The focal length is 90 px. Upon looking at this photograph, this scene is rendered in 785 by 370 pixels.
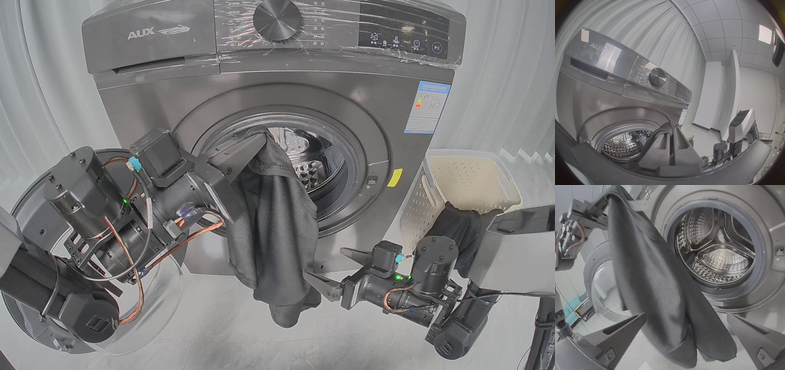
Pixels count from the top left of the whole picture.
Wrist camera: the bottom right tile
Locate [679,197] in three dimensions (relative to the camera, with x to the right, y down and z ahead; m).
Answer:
(0.015, -0.207, 0.168)

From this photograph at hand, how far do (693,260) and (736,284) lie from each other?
15.05 inches

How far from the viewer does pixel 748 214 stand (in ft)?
0.31

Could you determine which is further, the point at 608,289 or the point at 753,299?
the point at 608,289

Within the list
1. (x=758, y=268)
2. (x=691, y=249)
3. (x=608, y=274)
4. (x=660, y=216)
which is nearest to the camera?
(x=758, y=268)

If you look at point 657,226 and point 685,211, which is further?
point 657,226

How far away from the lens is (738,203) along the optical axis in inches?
3.73

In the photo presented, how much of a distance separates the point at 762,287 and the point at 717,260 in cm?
38.1

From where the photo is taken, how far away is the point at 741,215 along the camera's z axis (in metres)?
0.10

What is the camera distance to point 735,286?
0.24 meters

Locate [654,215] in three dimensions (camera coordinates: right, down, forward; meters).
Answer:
(-0.062, -0.211, 0.259)

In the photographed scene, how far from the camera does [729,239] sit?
14.33 inches

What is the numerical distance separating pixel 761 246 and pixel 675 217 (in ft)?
0.74

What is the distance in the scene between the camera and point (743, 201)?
0.284ft

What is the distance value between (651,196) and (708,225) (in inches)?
13.54

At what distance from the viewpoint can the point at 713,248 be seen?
465 millimetres

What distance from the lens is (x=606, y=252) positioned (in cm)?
32.1

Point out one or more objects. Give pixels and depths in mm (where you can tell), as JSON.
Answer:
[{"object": "drum", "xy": [721, 259], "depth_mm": 468}, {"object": "garment", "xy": [664, 299]}]
